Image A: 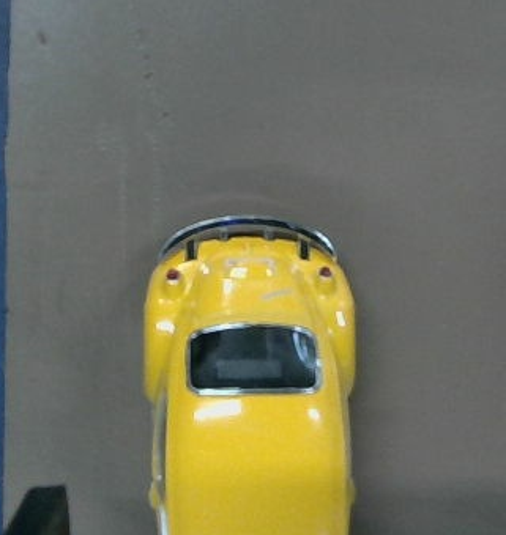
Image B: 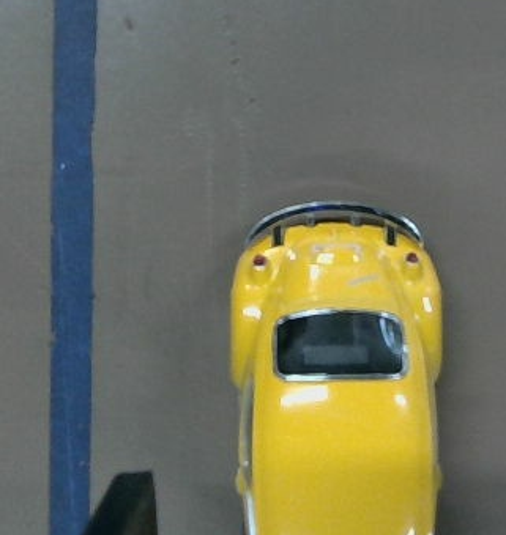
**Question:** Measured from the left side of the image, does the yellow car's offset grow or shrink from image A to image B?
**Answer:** Grow

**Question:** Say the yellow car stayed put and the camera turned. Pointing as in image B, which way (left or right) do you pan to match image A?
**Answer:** Right

